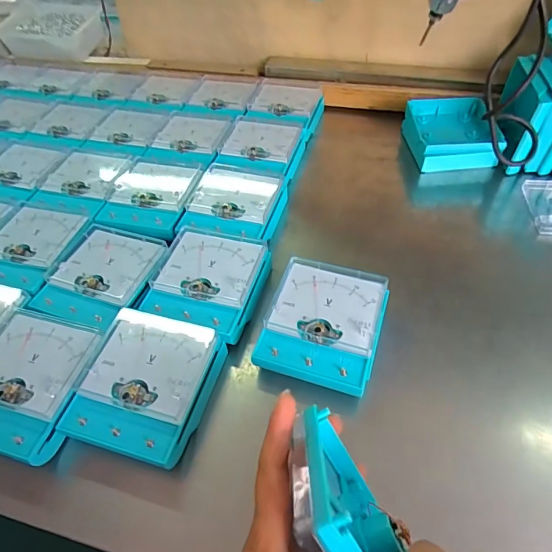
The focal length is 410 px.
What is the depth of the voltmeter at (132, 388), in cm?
35.2
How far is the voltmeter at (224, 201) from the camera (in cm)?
49.1
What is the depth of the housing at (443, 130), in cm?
55.9
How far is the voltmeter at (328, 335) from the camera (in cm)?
38.4
